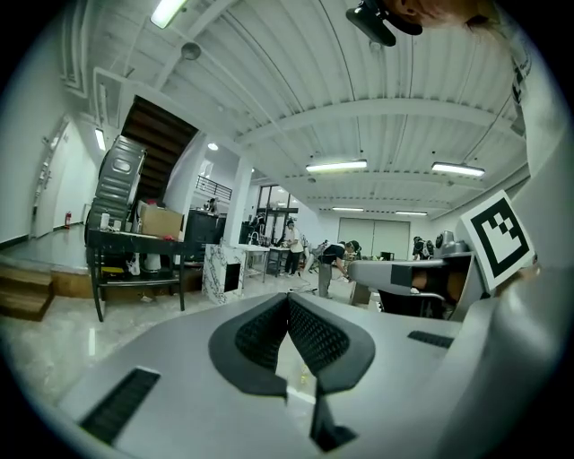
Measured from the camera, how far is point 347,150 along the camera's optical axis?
7.613ft

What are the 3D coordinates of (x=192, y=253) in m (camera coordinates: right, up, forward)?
(-1.581, -0.436, 2.051)

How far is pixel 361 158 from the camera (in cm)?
244.7

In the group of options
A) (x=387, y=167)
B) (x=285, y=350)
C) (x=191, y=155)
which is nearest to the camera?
(x=285, y=350)

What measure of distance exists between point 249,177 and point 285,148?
966 millimetres

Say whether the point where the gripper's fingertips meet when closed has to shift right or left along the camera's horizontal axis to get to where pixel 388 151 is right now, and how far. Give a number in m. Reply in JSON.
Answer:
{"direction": "right", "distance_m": 1.947}

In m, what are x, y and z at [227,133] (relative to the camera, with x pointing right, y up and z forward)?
(-1.046, 1.717, 2.075)

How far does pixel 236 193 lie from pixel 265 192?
9.132 ft

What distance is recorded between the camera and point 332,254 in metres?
2.296

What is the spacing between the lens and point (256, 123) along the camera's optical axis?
1.975m

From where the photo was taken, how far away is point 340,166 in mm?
2373

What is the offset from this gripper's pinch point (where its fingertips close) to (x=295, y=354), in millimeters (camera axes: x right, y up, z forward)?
(88, -1131, 890)

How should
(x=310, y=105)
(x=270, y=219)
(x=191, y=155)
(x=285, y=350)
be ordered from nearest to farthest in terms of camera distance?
(x=285, y=350)
(x=310, y=105)
(x=191, y=155)
(x=270, y=219)

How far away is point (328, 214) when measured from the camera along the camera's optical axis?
4.782 meters

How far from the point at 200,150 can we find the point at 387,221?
5722 mm

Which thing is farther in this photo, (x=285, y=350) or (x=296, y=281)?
(x=296, y=281)

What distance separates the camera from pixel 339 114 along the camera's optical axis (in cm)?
138.6

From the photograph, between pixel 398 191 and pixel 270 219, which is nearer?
pixel 398 191

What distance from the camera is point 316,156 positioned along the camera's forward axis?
272.5 cm

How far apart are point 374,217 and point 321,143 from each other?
11.610 ft

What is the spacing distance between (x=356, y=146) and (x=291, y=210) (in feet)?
9.653

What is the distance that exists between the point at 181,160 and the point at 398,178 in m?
4.907

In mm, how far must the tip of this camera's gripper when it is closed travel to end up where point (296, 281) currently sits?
3522

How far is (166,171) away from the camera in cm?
223.1

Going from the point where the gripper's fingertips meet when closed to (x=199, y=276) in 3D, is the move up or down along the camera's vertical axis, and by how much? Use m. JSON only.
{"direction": "down", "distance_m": 0.734}

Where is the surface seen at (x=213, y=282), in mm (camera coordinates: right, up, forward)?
(-1026, -786, 1736)

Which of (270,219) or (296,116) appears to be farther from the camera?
(270,219)
